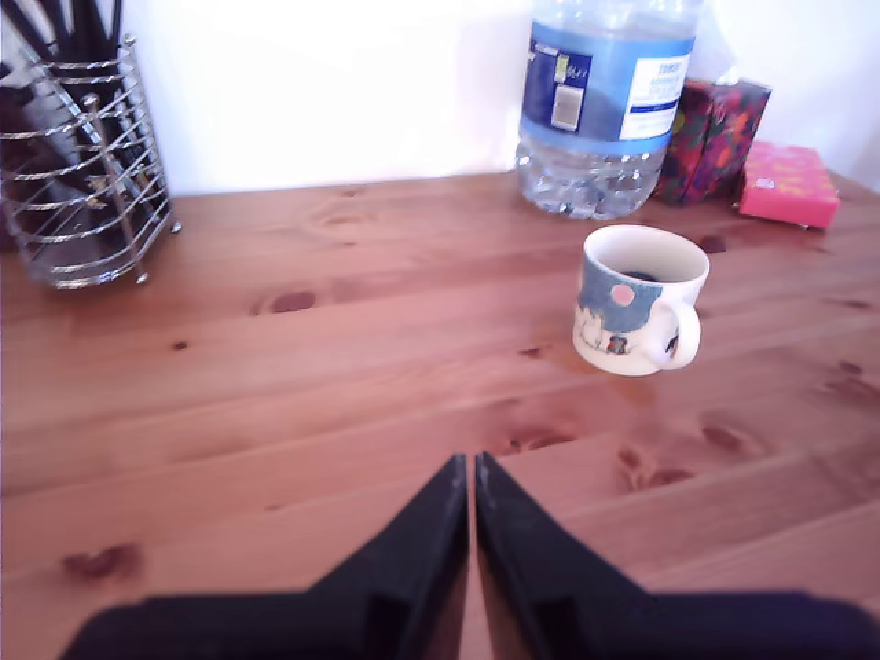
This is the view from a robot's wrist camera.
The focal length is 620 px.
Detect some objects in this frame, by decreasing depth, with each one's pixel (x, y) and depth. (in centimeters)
1. pink box: [781, 183], 66.5 cm
2. dark floral tissue box: [715, 127], 63.7 cm
3. large plastic water bottle: [605, 79], 55.2 cm
4. metal wire utensil holder: [92, 219], 48.1 cm
5. white ceramic mug: [635, 314], 40.8 cm

